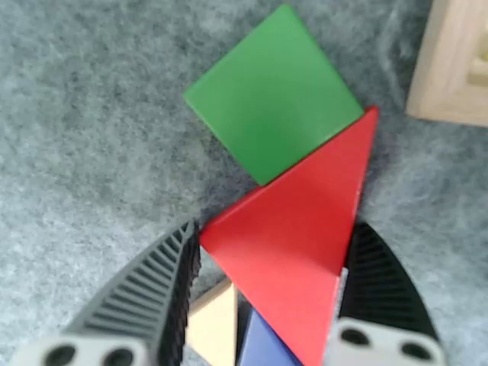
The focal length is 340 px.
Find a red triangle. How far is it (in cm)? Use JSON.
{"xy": [280, 242], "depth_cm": 12.0}
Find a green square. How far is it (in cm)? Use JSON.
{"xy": [273, 99], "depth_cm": 10.2}
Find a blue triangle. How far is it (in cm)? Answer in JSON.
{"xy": [263, 348], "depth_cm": 14.0}
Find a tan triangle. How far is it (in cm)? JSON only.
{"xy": [212, 319], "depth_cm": 13.6}
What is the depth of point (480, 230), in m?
0.12
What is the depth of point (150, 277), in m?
0.10
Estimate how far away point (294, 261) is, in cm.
12.3
